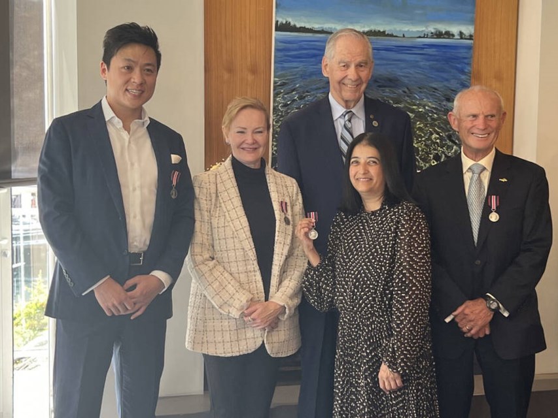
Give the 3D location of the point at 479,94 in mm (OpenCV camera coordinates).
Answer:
(798, -456, 2279)

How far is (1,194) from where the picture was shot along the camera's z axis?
275 cm

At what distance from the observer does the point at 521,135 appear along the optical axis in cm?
361

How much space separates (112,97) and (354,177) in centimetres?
93

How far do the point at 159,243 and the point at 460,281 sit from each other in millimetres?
1157

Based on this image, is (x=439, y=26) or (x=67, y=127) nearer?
(x=67, y=127)

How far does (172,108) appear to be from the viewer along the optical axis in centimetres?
310

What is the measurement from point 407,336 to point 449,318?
0.31m

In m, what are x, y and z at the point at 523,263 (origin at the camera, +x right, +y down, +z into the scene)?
(0.93, 0.21, 2.17)

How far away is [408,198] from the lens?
208cm

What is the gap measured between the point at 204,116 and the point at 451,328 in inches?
70.5

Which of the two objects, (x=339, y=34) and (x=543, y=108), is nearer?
(x=339, y=34)

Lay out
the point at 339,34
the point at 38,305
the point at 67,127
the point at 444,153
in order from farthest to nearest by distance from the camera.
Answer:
1. the point at 444,153
2. the point at 38,305
3. the point at 339,34
4. the point at 67,127

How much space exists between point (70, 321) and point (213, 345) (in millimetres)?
508

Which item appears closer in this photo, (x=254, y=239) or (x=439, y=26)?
(x=254, y=239)

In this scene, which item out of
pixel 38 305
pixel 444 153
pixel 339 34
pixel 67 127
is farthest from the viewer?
pixel 444 153

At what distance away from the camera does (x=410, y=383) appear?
1.99 metres

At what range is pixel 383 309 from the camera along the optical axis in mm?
2031

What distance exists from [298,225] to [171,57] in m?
1.42

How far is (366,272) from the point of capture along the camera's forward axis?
80.1 inches

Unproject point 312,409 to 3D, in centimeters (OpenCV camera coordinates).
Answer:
(13, 80, 229)

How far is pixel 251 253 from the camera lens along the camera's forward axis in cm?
214

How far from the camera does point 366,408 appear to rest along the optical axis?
203 cm
